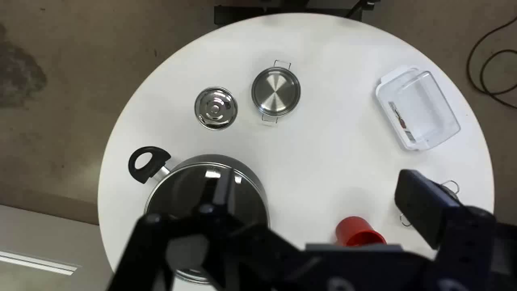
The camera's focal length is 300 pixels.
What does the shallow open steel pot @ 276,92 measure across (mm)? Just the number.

104

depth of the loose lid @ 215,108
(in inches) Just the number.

25.7

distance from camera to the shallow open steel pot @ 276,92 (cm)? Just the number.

62.8

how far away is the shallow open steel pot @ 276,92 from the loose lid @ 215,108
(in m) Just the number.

0.137

